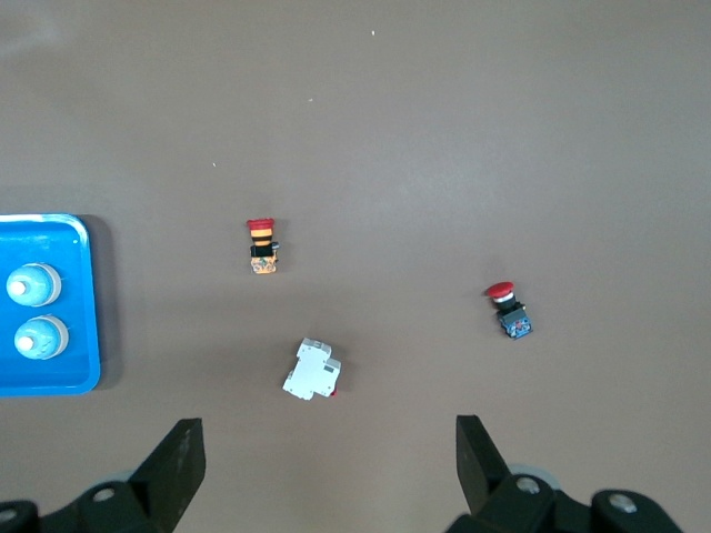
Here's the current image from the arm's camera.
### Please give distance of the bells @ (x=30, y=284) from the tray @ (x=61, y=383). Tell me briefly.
Roughly 153 mm in a straight line.

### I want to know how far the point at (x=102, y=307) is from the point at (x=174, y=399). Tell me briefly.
Around 177 mm, point to point.

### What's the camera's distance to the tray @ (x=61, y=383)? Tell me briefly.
Depth: 632 mm.

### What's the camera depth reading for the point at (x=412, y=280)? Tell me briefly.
The point at (x=412, y=280) sits about 635 mm away.

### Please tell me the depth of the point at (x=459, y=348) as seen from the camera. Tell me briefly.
645 mm.

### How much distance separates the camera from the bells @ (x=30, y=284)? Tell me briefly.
Its depth is about 597 mm.

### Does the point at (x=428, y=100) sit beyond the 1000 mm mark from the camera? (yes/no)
no

